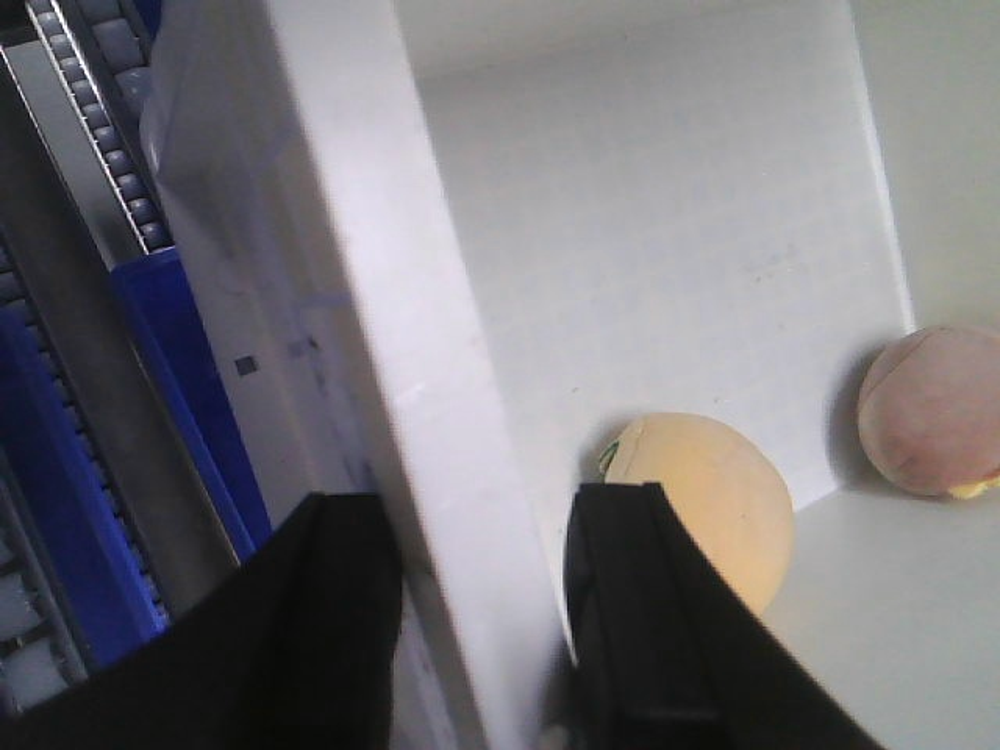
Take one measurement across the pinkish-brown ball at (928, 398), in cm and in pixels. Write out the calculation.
True size ≈ 8.7 cm
Edges: (928, 328), (928, 496)
Size in the image = 496 - 328 = 168 px
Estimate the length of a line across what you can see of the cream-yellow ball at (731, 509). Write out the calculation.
True size ≈ 8.8 cm
Edges: (632, 422), (789, 560)
Size in the image = √((789 - 632)² + (560 - 422)²) = 209 px
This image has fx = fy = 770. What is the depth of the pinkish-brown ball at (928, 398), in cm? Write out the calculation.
Depth = focal length × true size / size in the image = 770 × 8.7 / 168 = 39.9 cm
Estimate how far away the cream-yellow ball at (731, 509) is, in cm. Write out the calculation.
Depth = focal length × true size / size in the image = 770 × 8.8 / 209 = 32.4 cm
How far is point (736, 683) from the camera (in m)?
0.072
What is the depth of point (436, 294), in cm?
10.0
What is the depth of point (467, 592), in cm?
10.0
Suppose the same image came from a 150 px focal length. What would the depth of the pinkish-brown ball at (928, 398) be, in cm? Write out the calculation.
Depth = focal length × true size / size in the image = 150 × 8.7 / 168 = 7.8 cm
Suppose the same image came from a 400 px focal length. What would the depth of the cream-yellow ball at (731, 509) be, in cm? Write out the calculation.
Depth = focal length × true size / size in the image = 400 × 8.8 / 209 = 16.8 cm
